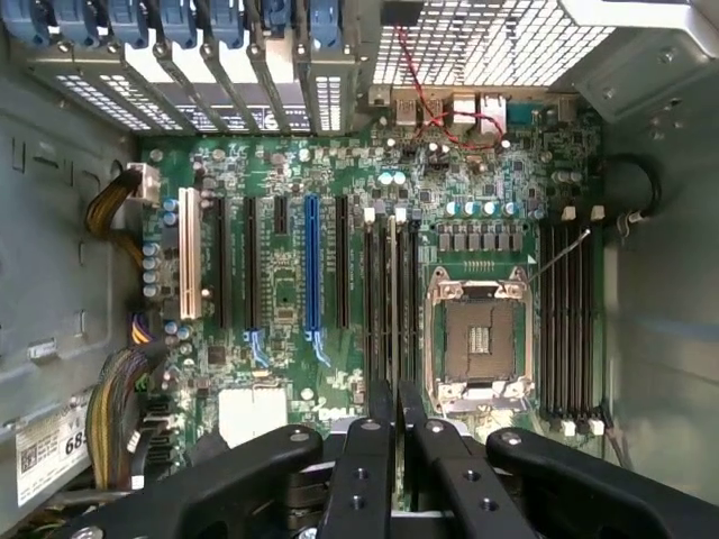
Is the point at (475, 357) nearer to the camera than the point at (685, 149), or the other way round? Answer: Comparing the point at (685, 149) and the point at (475, 357), the smaller distance from the camera belongs to the point at (685, 149).
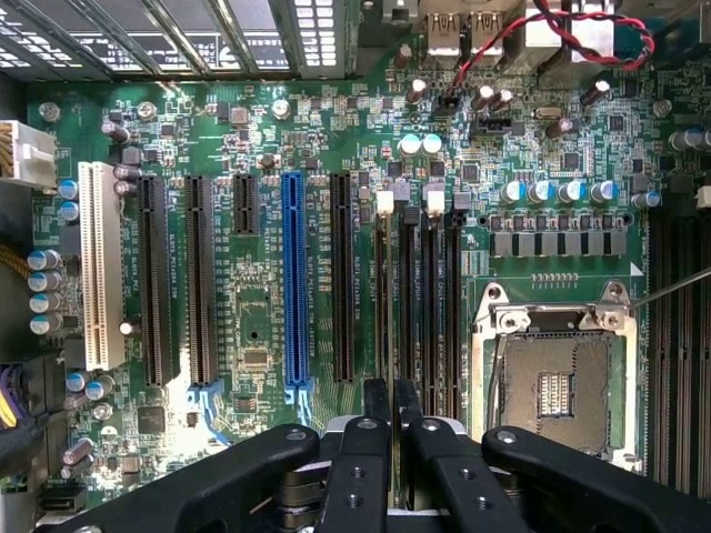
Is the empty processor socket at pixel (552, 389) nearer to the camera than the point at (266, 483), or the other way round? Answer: Comparing the point at (266, 483) and the empty processor socket at pixel (552, 389), the smaller distance from the camera belongs to the point at (266, 483).
